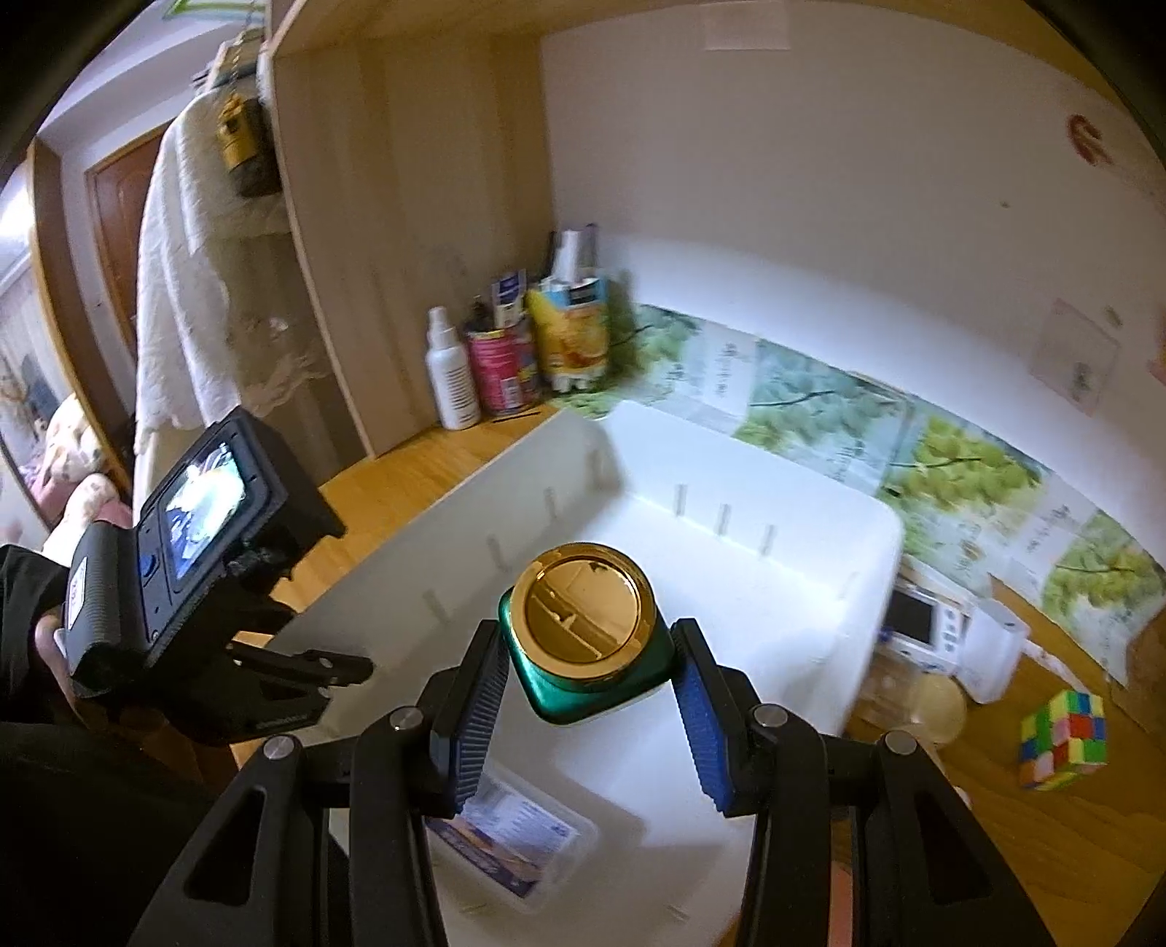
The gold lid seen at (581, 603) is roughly 3.1 centimeters across.
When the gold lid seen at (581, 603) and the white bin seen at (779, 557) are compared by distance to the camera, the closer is the gold lid.
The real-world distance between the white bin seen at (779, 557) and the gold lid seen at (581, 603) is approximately 26.9 centimeters.
